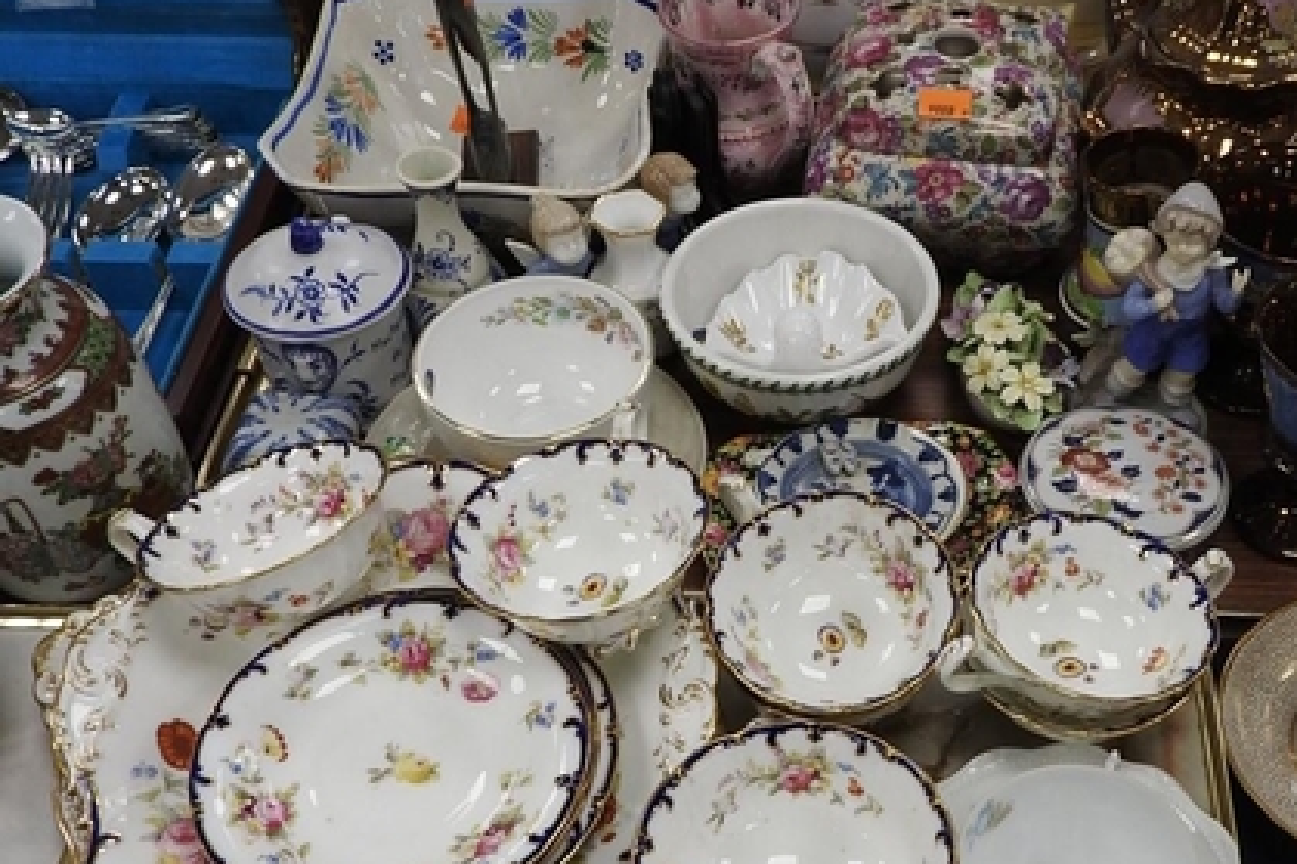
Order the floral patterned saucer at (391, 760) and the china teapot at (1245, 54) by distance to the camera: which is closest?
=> The nearer one is the floral patterned saucer.
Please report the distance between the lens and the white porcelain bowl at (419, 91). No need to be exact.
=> Estimated at 118 centimetres.
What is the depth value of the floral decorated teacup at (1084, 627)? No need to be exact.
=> 93 centimetres from the camera.
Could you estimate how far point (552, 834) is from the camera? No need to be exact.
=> Somewhere near 81 centimetres.
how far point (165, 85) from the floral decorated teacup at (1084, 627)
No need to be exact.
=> Approximately 68 centimetres.
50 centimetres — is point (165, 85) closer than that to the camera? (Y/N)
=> N.
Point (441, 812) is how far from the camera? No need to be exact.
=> It's roughly 85 centimetres from the lens.
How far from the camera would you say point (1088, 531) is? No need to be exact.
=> Its depth is about 93 centimetres.
